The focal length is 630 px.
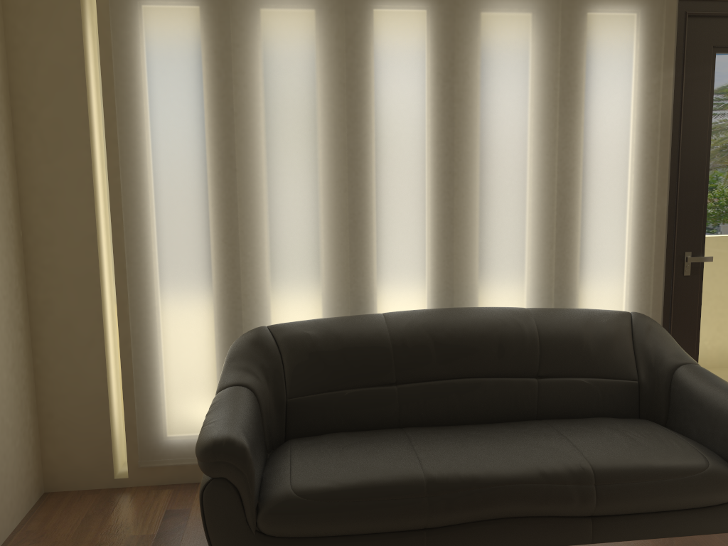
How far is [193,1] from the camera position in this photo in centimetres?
298

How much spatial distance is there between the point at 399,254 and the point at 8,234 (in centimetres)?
186

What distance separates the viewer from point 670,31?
3263 millimetres

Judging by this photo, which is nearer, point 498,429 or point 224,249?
point 498,429

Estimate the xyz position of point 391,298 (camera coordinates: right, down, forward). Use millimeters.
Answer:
(142, 131, 3281)

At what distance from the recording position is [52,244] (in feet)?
10.1

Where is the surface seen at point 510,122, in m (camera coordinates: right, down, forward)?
(0.75, -0.77, 3.23)

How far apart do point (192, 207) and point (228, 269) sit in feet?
1.14

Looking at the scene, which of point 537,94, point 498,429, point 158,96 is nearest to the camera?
point 498,429

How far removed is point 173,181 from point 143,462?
4.74 ft

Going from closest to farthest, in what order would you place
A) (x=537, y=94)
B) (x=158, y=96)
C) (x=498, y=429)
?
(x=498, y=429)
(x=158, y=96)
(x=537, y=94)

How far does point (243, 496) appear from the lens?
2.26 metres

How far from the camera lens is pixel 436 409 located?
291 cm

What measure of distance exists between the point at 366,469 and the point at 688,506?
1271mm

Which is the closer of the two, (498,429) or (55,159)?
(498,429)

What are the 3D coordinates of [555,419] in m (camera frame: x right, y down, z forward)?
(0.89, 0.68, 2.91)

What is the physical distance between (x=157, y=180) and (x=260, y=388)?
45.0 inches

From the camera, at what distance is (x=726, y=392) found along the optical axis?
267 centimetres

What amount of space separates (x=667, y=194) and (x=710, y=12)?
3.15ft

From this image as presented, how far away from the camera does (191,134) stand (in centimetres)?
306

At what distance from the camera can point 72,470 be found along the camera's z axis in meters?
3.23

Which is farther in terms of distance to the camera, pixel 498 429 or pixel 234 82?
pixel 234 82

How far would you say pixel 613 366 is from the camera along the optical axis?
9.89 feet
